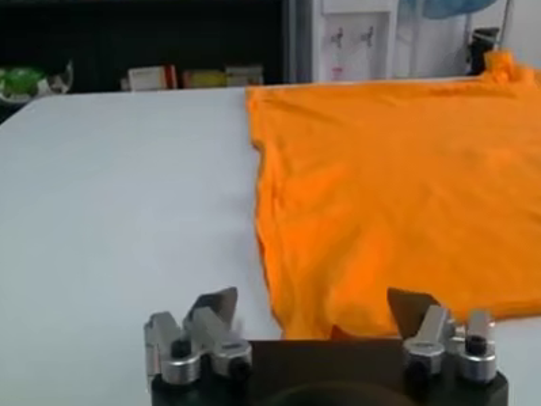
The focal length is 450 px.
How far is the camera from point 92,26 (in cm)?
172.4

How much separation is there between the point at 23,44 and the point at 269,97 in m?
1.58

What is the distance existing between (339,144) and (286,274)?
20.4cm

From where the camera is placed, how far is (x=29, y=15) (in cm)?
169.0

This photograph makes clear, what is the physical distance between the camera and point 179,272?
0.28 metres

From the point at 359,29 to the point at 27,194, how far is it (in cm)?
135.3

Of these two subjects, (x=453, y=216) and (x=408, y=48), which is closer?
(x=453, y=216)

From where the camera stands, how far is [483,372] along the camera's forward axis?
5.86 inches

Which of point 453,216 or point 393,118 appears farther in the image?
point 393,118

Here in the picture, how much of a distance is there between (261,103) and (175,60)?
4.539 ft

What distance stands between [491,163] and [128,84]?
1.61 m

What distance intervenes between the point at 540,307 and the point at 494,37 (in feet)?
6.11

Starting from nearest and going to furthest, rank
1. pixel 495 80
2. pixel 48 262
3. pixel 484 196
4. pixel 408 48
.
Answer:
pixel 48 262
pixel 484 196
pixel 495 80
pixel 408 48

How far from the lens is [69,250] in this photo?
0.998ft

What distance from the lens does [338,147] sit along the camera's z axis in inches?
16.92

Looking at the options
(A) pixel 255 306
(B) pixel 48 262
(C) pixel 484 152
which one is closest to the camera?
(A) pixel 255 306

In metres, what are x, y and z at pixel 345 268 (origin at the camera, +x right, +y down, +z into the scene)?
(0.045, 0.039, 0.265)

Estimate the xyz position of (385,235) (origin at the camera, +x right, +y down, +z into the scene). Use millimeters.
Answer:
(78, 22, 297)

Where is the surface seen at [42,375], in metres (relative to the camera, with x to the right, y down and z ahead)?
(-0.107, 0.081, 0.216)

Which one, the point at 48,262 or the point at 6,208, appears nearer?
the point at 48,262

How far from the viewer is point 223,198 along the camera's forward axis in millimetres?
356

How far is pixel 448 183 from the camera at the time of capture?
1.171 ft

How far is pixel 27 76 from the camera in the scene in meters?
1.60
